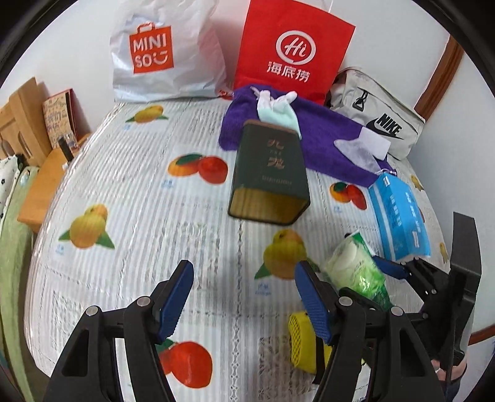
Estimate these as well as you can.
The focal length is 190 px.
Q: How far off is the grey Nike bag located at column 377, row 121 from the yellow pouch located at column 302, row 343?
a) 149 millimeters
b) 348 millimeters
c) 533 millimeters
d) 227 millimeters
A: c) 533 millimeters
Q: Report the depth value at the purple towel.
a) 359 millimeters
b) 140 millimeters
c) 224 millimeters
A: a) 359 millimeters
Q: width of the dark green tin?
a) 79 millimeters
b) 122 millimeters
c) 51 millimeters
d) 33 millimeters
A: a) 79 millimeters
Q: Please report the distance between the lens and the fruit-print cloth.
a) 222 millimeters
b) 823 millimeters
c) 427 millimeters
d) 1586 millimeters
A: a) 222 millimeters
